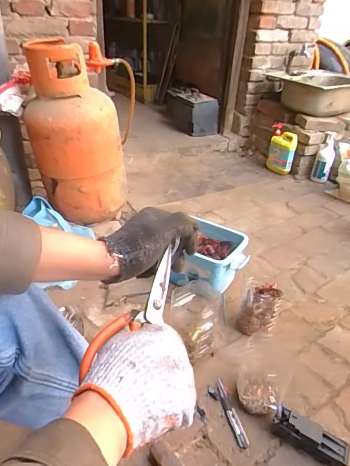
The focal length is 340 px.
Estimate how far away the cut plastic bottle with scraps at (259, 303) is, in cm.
89.3
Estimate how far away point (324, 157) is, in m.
1.684
